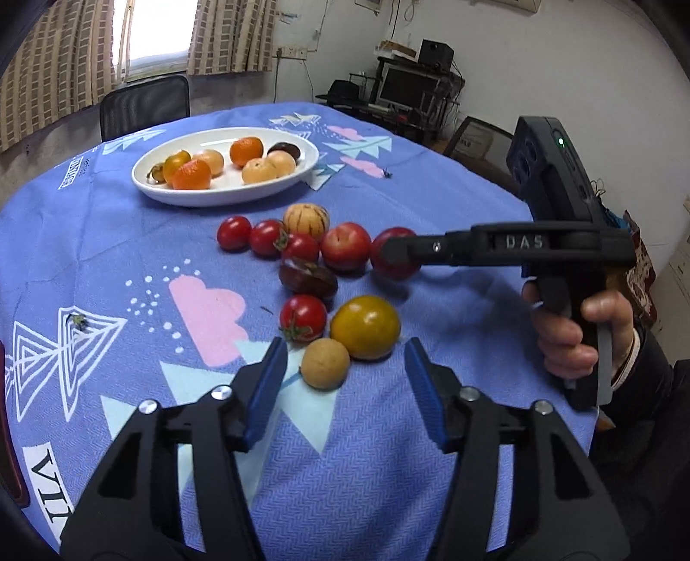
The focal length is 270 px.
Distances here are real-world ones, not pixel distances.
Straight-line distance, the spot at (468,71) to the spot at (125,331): 2.023m.
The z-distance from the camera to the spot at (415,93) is 1.445m.
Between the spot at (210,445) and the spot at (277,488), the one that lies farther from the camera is the spot at (277,488).
